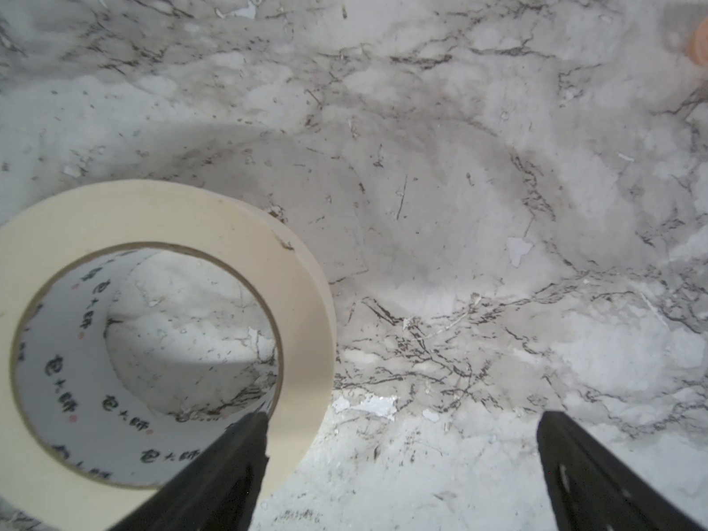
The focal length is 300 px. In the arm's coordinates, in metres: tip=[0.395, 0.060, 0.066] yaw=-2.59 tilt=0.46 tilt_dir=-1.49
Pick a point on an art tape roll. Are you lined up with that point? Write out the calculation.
Art tape roll: pixel (77, 465)
Where the gripper would land: (372, 366)
Offset right in the image ≈ -0.102 m
Offset up in the image ≈ -0.011 m
Image right, in the arm's axes = (cos(yaw), sin(yaw)) = (cos(-2.59), sin(-2.59)) = (-0.852, -0.524)
Image up, in the arm's axes = (-sin(yaw), cos(yaw)) = (0.524, -0.852)
Move = offset right × image right + offset up × image up = -0.102 × (-0.852, -0.524) + (-0.011) × (0.524, -0.852) = (0.081, 0.063) m
Goal = tip + move = (0.395, 0.060) + (0.081, 0.063) = (0.476, 0.123) m
Length of the move = √(0.081² + 0.063²) = 0.103 m
Lined up (within 0.02 m)? 0.103 ≥ 0.02, so no
